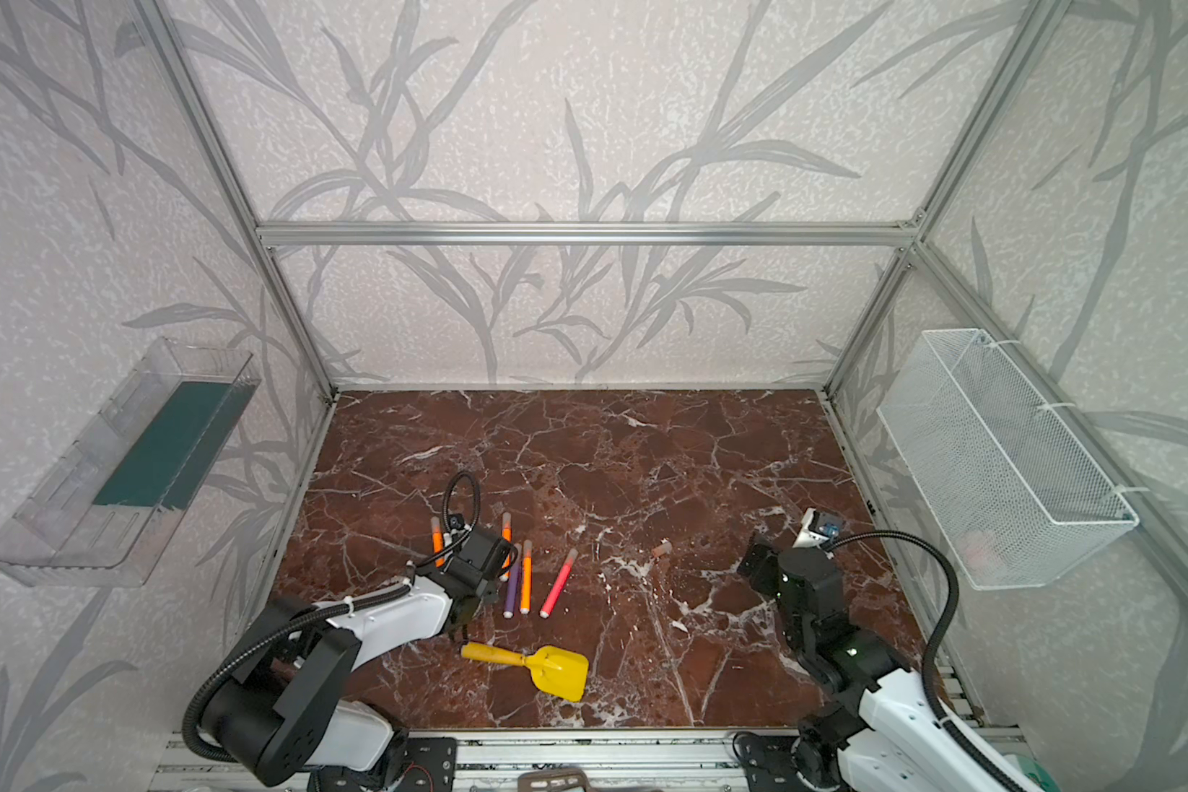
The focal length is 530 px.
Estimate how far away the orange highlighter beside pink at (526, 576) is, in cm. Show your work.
Endpoints: (526, 538), (526, 614)
True size ≈ 13.5 cm
Size in pixels = 614 − 538 = 76 px
Distance from the camera = focal length × true size ÷ size in pixels = 530 × 13.5 ÷ 76 = 94.1 cm
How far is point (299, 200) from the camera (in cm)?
93.9
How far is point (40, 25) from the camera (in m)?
0.589
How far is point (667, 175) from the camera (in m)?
0.913
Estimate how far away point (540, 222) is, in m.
0.971
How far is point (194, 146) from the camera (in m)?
0.824
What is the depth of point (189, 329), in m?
0.828
